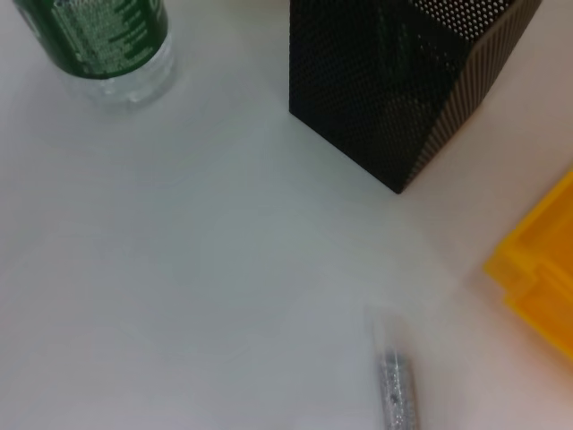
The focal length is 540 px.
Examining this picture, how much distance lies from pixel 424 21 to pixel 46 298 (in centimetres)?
19.1

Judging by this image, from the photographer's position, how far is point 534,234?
179 mm

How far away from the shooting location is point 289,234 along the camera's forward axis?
0.823 feet

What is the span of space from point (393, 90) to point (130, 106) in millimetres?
139

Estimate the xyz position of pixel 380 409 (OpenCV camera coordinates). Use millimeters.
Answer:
(36, 79, 224)

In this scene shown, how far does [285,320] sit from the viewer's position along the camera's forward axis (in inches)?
9.32

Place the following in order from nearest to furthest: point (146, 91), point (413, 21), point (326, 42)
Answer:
point (413, 21) < point (326, 42) < point (146, 91)

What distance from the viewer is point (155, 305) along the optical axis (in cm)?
23.8

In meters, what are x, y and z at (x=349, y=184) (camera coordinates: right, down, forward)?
(0.027, -0.015, 0.260)

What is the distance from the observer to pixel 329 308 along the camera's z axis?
0.239m

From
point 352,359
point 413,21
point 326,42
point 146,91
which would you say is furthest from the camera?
point 146,91

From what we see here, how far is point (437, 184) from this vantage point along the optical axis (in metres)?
0.261

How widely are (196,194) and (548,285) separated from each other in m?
0.154

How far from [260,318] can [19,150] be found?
14.4 cm

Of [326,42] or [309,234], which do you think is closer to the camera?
[326,42]

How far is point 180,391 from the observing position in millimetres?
226

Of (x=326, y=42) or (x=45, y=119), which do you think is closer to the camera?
(x=326, y=42)

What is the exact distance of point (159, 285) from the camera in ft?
0.793

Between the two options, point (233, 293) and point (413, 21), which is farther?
point (233, 293)

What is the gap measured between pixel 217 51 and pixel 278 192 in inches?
3.43

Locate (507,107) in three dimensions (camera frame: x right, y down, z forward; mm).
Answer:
(108, -55, 276)

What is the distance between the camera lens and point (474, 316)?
9.37 inches

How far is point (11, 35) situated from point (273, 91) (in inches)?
5.64
